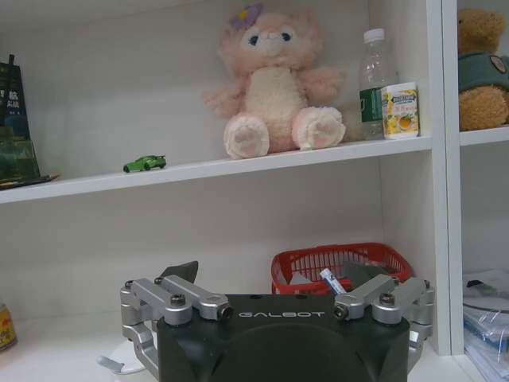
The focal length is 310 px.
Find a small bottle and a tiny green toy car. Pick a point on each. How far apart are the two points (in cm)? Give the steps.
Small bottle: pixel (377, 71), depth ≈ 51.3 cm
Tiny green toy car: pixel (149, 162), depth ≈ 52.5 cm
Offset across the image ≈ 40.8 cm
Depth offset = 52.5 − 51.3 = 1.2 cm
Total distance = √(offset across the image² + depth offset²) = √(40.8² + 1.2²) = 40.8 cm
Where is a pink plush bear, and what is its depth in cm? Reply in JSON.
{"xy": [269, 51], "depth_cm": 53.3}
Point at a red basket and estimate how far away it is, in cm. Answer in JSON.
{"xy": [308, 262], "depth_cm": 71.5}
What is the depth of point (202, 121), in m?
0.685
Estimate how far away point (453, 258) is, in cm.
46.1
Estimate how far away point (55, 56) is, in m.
0.681
